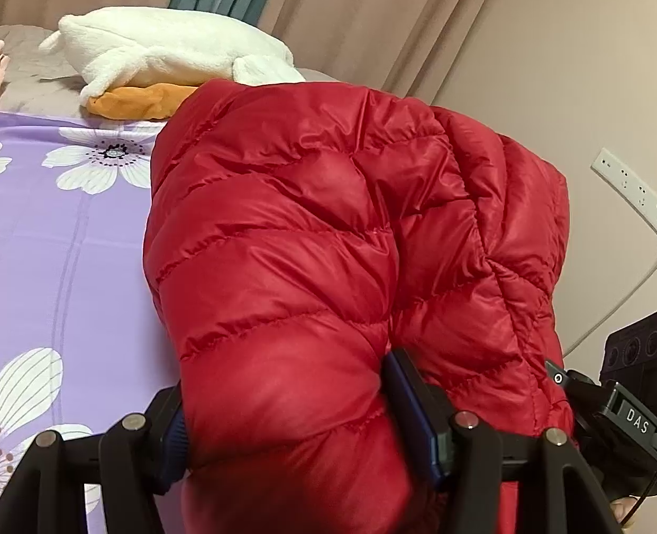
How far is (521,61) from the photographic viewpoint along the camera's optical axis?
106.8 centimetres

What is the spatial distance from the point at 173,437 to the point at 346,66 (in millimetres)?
1404

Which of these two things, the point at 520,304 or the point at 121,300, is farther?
the point at 121,300

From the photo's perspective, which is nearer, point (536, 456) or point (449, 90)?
point (536, 456)

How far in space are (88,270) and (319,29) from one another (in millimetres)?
1221

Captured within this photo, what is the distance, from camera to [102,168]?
0.41 meters

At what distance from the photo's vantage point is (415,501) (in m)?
0.07

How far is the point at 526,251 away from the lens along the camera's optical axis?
0.401ft

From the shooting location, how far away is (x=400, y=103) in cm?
13.6

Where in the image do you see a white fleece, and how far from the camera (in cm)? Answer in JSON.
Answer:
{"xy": [176, 47], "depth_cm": 44.0}

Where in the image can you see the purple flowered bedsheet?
[12,256]

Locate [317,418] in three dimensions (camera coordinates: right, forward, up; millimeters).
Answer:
(-3, 80, -40)

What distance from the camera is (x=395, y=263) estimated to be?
4.97 inches

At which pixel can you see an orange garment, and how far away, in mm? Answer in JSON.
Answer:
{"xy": [139, 103], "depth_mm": 431}

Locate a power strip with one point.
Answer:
(642, 196)

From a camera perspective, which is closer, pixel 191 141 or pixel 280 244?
pixel 280 244

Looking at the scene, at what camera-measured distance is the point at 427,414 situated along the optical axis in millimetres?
79

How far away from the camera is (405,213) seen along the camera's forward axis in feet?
0.42

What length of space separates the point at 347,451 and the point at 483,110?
159.5cm

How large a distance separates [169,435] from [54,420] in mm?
210

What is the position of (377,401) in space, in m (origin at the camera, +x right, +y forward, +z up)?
(0.016, 0.097, -0.043)
